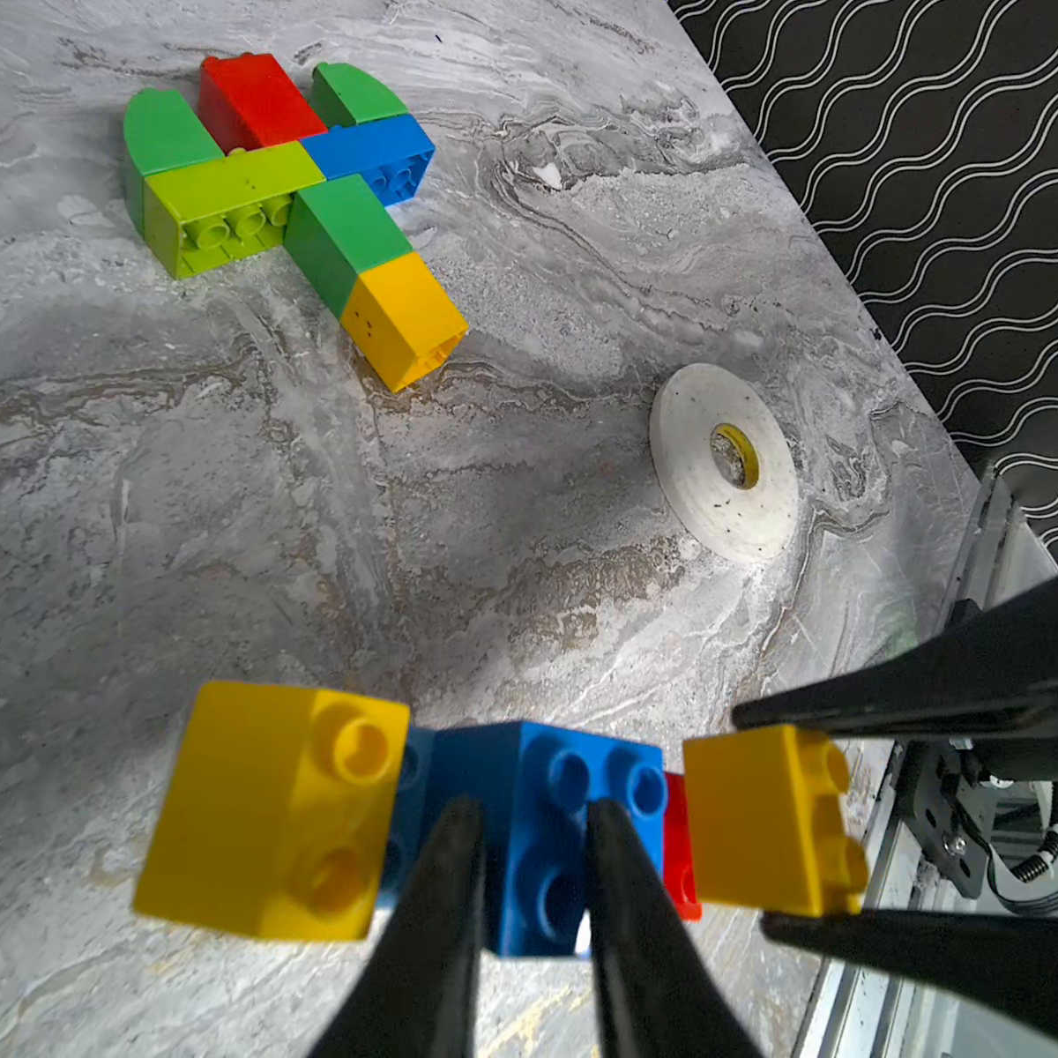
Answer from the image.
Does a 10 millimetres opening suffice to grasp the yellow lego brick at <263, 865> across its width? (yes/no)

no

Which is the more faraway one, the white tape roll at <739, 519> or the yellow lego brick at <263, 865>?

the white tape roll

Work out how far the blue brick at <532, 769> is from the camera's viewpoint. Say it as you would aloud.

ninety-five millimetres

